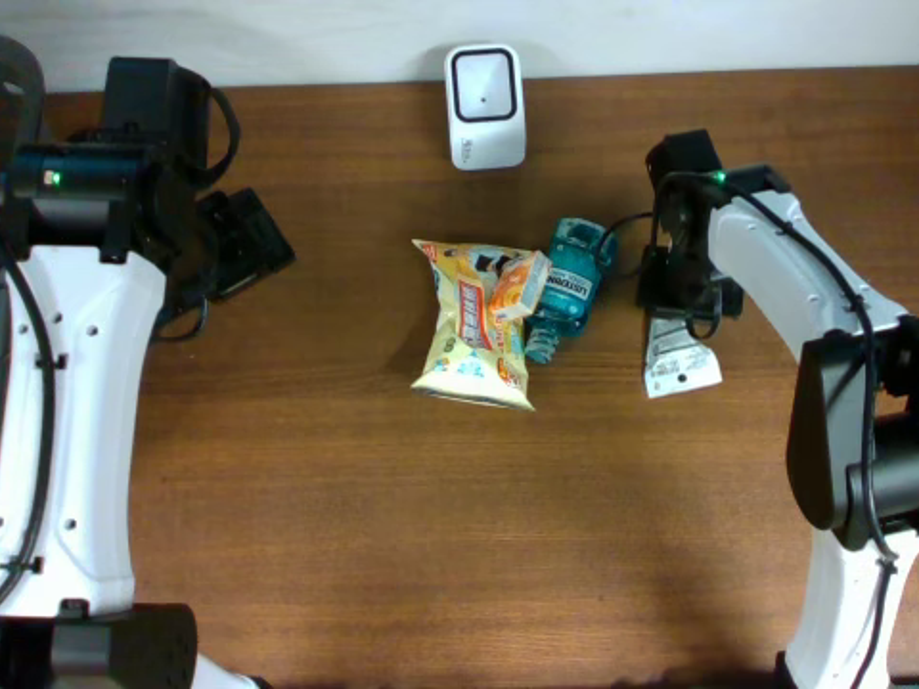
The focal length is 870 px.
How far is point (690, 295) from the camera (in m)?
0.82
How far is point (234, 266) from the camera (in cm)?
62.7
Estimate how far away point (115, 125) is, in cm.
50.8
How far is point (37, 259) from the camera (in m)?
0.43
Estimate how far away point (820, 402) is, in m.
0.52
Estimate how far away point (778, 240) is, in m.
0.61
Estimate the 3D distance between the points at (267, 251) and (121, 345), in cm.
22.2
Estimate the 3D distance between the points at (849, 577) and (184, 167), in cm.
50.1
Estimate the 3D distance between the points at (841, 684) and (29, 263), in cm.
60.8
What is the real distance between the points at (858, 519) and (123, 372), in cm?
43.1
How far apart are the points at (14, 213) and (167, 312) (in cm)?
18.4
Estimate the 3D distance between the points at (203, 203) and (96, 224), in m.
0.20
